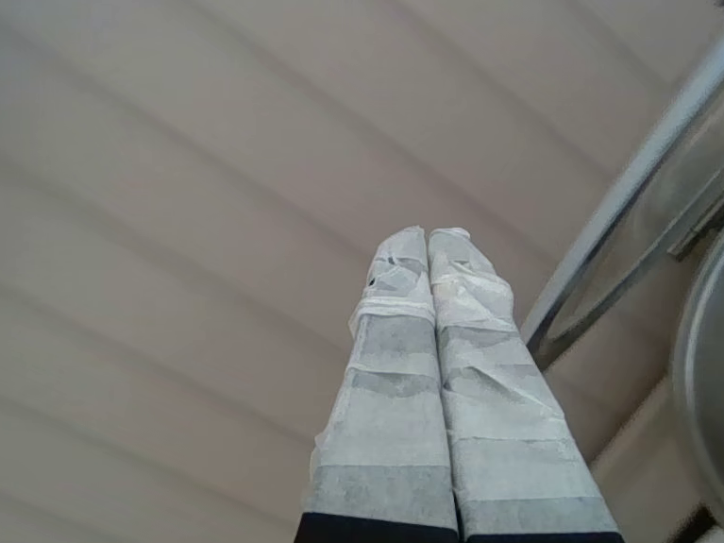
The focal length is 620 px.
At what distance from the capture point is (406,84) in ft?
1.380

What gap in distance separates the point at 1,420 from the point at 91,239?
15.4cm

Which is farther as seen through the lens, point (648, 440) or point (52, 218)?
point (648, 440)

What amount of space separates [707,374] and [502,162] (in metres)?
0.200

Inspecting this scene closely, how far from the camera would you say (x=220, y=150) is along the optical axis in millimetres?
415

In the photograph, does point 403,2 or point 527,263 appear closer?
point 403,2

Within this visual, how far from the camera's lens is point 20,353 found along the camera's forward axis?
0.435 m

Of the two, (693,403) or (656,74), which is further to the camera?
(656,74)

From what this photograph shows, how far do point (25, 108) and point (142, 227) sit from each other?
10.0cm

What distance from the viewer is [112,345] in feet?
1.455

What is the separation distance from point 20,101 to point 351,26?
21.4cm

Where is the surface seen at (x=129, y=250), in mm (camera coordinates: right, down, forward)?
(-159, -14, 426)

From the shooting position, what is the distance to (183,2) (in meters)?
0.386

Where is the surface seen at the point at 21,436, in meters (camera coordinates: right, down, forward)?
(-0.250, 0.122, 0.453)

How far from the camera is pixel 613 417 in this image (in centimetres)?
52.8

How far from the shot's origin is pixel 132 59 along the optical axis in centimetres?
39.2

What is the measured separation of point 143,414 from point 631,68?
1.442 ft

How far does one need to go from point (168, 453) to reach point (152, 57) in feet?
0.948

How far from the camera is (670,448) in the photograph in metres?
0.467

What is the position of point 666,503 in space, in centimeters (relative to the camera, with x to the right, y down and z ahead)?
(23.4, 17.8, 46.0)

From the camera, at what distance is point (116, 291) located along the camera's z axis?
1.421 feet
